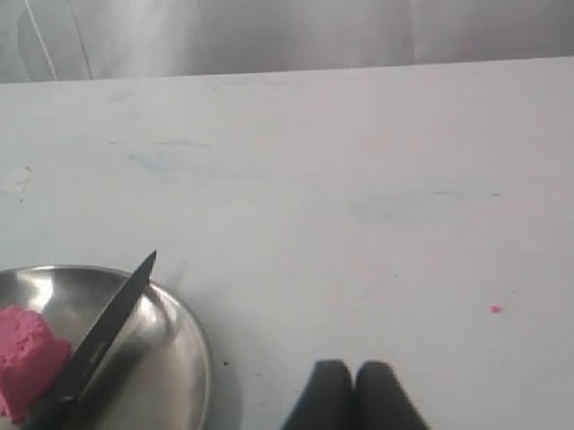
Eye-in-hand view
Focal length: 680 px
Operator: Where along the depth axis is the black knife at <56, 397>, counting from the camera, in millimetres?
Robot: Looks like 337 mm.
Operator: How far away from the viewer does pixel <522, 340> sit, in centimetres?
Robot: Maybe 33.9 cm.
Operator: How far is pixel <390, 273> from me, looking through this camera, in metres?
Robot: It's about 0.402 m away.
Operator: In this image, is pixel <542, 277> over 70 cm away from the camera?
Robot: Nope
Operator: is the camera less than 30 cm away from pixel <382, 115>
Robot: Nope
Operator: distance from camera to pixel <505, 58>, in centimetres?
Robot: About 72.5 cm from the camera.
